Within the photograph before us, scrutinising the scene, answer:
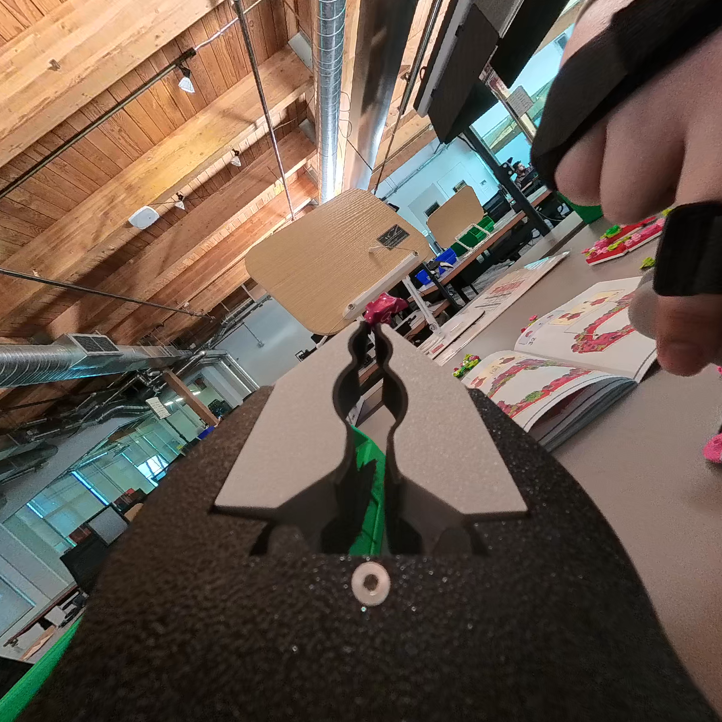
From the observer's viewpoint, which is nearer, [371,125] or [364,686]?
[364,686]

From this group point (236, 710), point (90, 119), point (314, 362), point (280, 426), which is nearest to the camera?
point (236, 710)

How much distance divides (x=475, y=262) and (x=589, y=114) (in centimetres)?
203.6

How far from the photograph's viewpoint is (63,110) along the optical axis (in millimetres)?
2031

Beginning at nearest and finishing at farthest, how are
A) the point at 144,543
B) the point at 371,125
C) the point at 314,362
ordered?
the point at 144,543, the point at 314,362, the point at 371,125

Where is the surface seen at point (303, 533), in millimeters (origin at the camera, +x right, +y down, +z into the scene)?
(-12, 37, 70)

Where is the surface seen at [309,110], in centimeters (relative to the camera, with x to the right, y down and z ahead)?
(-67.5, -333.4, 430.0)

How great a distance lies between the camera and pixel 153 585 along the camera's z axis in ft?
0.176

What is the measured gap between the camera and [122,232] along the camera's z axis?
3.238 meters

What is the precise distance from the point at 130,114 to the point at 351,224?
333.6 centimetres

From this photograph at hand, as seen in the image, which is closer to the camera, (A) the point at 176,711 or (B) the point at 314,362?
(A) the point at 176,711

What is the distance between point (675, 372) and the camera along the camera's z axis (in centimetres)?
11.4

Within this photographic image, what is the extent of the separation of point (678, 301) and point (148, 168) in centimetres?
416.2

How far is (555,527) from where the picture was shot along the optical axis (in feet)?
0.199

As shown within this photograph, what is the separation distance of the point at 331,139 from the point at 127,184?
7.117 ft

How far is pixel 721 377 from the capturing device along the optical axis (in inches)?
6.52

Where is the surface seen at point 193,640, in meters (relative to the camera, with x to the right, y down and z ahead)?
(-0.023, 0.038, 0.045)

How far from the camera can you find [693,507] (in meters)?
0.129

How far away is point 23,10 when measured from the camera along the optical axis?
72.47 inches

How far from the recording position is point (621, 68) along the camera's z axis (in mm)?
92

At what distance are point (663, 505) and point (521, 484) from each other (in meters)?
0.124

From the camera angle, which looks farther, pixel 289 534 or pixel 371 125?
pixel 371 125

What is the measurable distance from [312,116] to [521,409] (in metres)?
5.305
